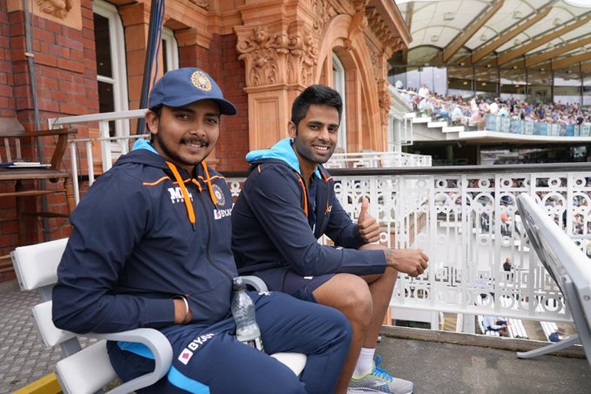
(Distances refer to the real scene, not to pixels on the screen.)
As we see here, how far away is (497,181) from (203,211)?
2.27 meters

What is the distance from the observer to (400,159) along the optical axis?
38.2 ft

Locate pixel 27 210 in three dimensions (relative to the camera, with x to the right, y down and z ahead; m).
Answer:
(-2.33, 0.12, 3.72)

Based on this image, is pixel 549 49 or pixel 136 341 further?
pixel 549 49

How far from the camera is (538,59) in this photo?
121 ft

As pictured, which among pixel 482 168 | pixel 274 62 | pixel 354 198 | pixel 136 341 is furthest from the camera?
pixel 274 62

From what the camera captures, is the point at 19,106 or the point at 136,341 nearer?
the point at 136,341

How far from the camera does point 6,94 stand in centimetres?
361

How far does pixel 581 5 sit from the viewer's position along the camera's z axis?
24.2 metres

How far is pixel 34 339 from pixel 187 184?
5.63ft

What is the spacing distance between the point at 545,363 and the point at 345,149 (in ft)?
31.5

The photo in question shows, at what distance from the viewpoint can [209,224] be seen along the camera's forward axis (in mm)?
1579

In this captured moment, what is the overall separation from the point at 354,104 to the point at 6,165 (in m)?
9.78

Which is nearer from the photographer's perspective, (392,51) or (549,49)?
(392,51)

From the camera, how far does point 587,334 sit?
46.1 inches

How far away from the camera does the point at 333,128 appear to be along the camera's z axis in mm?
2205

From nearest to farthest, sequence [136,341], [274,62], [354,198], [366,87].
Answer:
1. [136,341]
2. [354,198]
3. [274,62]
4. [366,87]

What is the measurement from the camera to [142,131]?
3.43 meters

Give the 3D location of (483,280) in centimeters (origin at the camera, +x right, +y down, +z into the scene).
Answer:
(138, 61, 312)

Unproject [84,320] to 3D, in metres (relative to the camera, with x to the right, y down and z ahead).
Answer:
(-0.61, 0.36, 1.25)

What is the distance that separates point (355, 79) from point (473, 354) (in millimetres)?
9797

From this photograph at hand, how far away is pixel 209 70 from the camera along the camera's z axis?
6.88m

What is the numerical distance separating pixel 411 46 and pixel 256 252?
3467 cm
